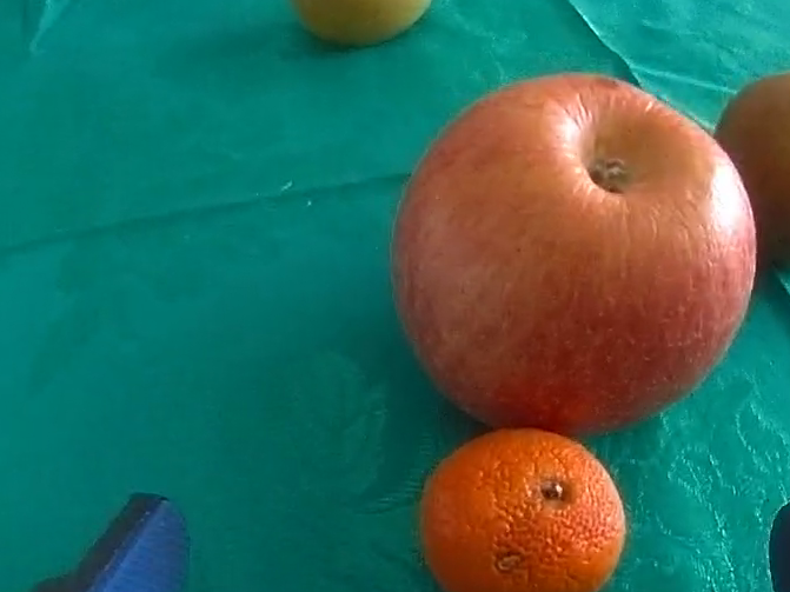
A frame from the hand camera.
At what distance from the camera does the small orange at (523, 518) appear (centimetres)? 10.7cm
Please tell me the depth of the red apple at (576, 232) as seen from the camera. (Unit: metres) 0.109m
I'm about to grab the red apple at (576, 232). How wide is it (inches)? 2.5in
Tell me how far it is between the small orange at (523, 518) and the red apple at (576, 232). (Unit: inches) 1.7in
